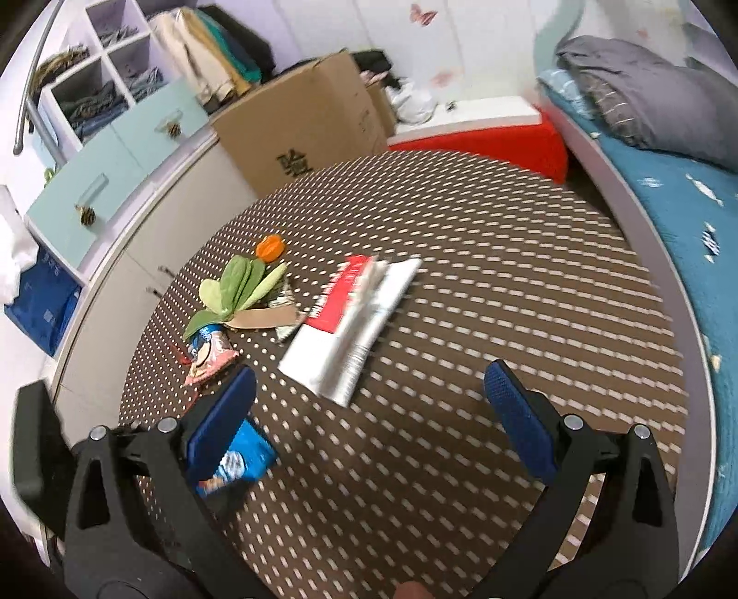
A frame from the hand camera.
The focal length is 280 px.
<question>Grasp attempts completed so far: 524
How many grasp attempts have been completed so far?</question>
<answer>524 grasp attempts</answer>
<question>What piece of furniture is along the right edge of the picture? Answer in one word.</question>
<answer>Bed</answer>
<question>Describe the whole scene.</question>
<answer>A gripper reaches over a brown spotted surface holding a few small packets, some green leaves and a small orange item. Behind it are a cardboard box and pale shelves and cabinets with clothes. A bed with blue bedding and a grey pillow or cushion is to one side.</answer>
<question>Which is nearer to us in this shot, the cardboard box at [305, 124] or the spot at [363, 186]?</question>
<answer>the spot at [363, 186]</answer>
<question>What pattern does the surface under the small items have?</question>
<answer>Brown with small pale dots</answer>
